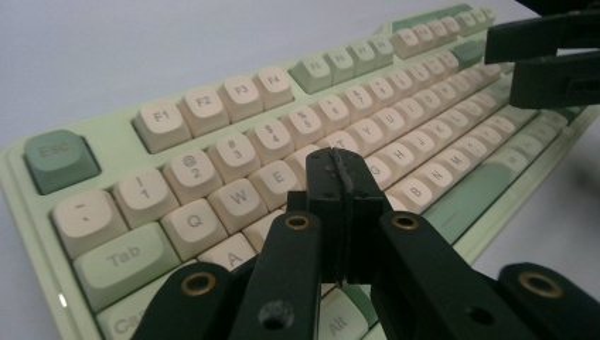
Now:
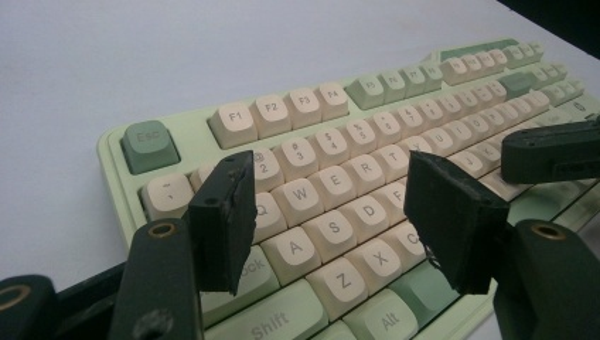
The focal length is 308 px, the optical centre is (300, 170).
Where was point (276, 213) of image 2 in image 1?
[213, 221]
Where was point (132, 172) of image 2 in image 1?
[40, 192]
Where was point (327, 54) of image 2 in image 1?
[275, 30]
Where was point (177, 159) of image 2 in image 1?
[96, 171]
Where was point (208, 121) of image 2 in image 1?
[133, 122]
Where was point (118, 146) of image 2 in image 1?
[20, 163]
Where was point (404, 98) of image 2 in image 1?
[353, 77]
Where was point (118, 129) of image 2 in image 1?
[17, 144]
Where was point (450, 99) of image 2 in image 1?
[401, 75]
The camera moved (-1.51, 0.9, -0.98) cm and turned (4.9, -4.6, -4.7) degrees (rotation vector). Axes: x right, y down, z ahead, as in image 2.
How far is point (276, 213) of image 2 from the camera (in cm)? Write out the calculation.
Match in image 1: (213, 221)
Lens distortion: small
With the camera's turn undone = (213, 221) rotated by (-4.9, 4.6, 4.7) degrees = (233, 241)
Disparity in x = 233 - 276 = -43 px
Pixels from centre = 233 - 300 = -67 px
Depth = (focal length × move right - pixels from centre × move ahead) / disparity = (308 × (-1.51) - (-67) × (-0.98)) / (-43) = (-465.08 - 65.66) / (-43) = -530.74 / (-43) = 12.3 cm
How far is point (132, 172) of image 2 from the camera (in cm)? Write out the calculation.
Match in image 1: (40, 192)
Lens distortion: small
With the camera's turn undone = (40, 192) rotated by (-4.9, 4.6, 4.7) degrees = (76, 197)
Disparity in x = 76 - 132 = -56 px
Pixels from centre = 76 - 300 = -224 px
Depth = (focal length × move right - pixels from centre × move ahead) / disparity = (308 × (-1.51) - (-224) × (-0.98)) / (-56) = (-465.08 - 219.52) / (-56) = -684.6 / (-56) = 12.2 cm
